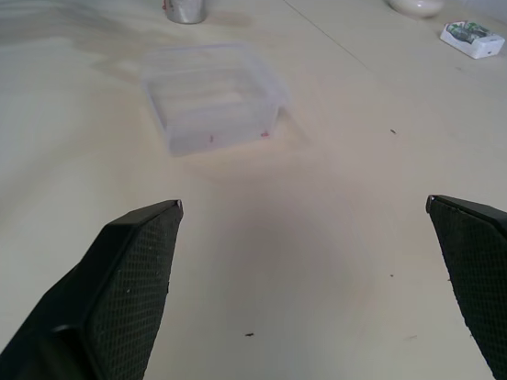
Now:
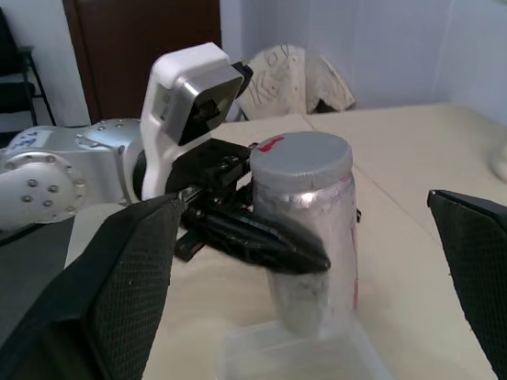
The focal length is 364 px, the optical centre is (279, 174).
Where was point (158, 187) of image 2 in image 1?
out of view
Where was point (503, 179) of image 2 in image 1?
[393, 6]
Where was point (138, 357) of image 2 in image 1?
on the gripper
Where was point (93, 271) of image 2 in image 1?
on the gripper
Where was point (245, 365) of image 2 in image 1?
[165, 92]
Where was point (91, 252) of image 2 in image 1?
on the gripper
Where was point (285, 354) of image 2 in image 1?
[197, 88]
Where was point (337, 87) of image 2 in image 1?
out of view
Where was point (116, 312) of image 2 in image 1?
on the gripper
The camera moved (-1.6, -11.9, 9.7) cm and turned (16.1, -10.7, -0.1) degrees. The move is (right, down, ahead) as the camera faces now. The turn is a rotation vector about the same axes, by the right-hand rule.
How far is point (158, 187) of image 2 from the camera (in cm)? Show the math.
In image 1: out of view, so can't triangulate
Estimated depth ≈ 19.9 cm
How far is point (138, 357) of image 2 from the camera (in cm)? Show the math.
In image 1: it moves with the camera, so can't triangulate
Estimated depth ≈ 7.0 cm
